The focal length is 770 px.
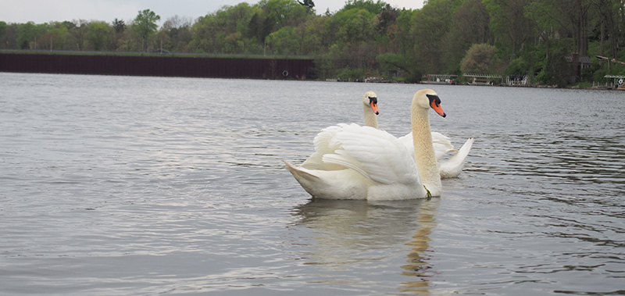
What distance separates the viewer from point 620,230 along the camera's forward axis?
28.6 feet

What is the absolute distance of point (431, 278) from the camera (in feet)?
21.6

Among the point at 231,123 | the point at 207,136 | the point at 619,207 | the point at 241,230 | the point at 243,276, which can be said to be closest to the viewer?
the point at 243,276

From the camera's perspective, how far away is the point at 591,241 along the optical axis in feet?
26.8

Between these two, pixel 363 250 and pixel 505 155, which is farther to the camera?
pixel 505 155

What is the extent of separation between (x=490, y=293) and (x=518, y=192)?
18.6 feet

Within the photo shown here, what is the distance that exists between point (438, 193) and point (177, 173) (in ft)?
14.4

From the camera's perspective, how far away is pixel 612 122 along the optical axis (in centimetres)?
3319

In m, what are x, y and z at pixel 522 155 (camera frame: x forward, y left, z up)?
(17.39, -4.72, -0.18)

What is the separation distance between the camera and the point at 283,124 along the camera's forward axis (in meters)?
26.8

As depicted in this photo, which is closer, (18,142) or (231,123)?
(18,142)

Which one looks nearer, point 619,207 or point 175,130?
point 619,207

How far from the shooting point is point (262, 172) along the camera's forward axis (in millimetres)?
13117

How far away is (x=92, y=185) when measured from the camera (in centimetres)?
1105

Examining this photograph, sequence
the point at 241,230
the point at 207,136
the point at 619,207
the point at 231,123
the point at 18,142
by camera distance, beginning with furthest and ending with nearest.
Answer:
the point at 231,123, the point at 207,136, the point at 18,142, the point at 619,207, the point at 241,230

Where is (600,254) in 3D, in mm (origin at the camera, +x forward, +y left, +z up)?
(7609, -2832, -1045)

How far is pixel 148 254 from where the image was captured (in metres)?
7.09

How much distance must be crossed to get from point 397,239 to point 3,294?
391cm

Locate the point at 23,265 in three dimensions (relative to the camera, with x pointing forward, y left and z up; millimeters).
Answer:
(6676, 2491, -1011)

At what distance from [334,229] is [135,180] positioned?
14.3ft

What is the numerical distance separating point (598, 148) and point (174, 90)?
5519 cm

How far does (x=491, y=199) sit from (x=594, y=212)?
4.95 ft

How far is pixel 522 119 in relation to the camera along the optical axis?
110 ft
